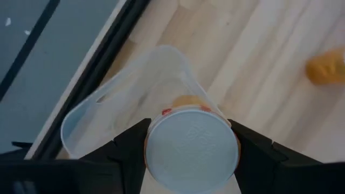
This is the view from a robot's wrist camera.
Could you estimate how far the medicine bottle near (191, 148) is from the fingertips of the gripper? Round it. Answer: Around 3 cm
